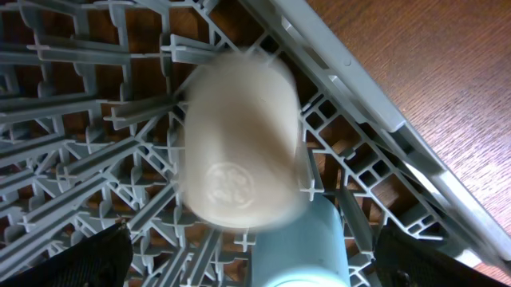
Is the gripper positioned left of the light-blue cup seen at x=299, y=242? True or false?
true
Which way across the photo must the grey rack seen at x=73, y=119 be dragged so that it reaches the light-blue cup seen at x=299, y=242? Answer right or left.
right
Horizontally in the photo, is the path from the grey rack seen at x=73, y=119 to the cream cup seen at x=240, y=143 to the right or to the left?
right
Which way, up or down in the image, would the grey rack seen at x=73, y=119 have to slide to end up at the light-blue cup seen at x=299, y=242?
down
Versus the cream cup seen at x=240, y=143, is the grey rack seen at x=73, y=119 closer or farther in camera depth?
farther
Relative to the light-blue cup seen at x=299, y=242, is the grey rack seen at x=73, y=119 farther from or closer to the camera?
farther
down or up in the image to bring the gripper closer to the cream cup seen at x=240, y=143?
up
